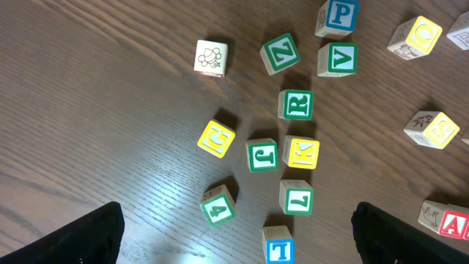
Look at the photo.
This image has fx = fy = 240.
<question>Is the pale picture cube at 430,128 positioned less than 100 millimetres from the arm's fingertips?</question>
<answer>No.</answer>
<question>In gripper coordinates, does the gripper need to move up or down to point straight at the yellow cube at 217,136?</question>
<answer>Down.</answer>
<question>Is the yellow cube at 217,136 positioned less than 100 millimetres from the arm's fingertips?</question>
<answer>No.</answer>
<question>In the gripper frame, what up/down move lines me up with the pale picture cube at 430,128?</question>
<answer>Down: 34 millimetres.</answer>
